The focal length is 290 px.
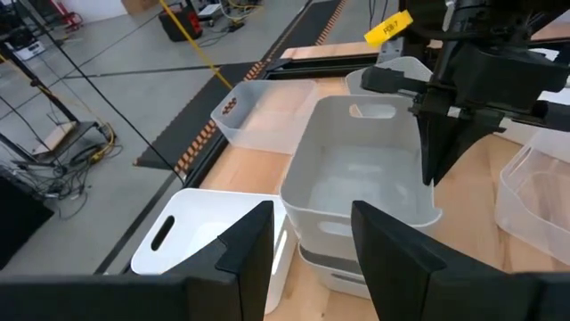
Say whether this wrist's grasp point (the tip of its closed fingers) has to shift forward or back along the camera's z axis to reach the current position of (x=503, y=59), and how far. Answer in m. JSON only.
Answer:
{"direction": "forward", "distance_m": 0.080}

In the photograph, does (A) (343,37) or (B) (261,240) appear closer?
(B) (261,240)

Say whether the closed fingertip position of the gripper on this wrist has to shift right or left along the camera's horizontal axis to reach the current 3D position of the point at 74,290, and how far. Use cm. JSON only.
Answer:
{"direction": "left", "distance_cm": 3.6}

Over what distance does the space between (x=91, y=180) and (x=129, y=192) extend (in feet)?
1.578

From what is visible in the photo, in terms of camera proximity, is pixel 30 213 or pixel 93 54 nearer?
pixel 30 213

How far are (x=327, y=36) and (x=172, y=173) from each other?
183.1 centimetres

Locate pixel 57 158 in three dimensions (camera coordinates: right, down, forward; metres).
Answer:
(-1.863, -0.044, 2.312)

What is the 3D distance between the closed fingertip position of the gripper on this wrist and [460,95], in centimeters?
18.0

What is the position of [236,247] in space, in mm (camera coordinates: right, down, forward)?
(-12, 20, 68)

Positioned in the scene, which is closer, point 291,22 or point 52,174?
point 52,174

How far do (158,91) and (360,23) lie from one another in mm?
2084

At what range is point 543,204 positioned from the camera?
37.2cm

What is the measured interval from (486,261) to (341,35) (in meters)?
2.596

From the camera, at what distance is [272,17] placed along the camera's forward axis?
341.1 cm

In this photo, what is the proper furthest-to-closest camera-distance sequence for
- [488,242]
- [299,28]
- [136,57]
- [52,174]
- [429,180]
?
1. [136,57]
2. [299,28]
3. [52,174]
4. [488,242]
5. [429,180]

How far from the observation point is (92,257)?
5.501 ft

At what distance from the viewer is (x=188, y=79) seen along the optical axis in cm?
290.5

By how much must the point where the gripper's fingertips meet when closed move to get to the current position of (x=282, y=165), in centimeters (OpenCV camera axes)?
(-1.9, -1.6, 44.2)

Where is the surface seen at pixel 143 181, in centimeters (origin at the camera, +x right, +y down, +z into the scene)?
(-101.4, 12.5, 203.1)

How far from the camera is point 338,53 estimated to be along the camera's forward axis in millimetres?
792

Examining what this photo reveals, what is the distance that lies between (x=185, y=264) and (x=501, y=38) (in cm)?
28.0

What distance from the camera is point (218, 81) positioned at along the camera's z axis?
8.849 ft

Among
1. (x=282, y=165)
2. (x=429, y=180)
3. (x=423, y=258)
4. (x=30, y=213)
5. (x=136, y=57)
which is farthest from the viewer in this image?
(x=136, y=57)

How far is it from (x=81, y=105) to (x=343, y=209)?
3.650 meters

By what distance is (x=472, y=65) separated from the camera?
0.211m

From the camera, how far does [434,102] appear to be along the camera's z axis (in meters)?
0.255

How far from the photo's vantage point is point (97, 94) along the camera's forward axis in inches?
132.07
